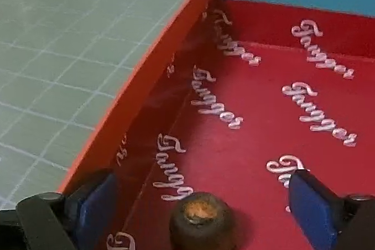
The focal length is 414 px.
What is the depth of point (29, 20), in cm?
36.8
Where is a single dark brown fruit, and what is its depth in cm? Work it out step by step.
Location: (203, 228)
Endpoints: (169, 232), (236, 225)
Size in pixels = √((236 - 169)² + (232 - 225)²) = 67 px
Physical size ≈ 2.8 cm
Depth = focal length × physical size / size in pixels = 414 × 2.8 / 67 = 17.3 cm
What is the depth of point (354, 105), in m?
0.26
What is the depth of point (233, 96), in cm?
26.8
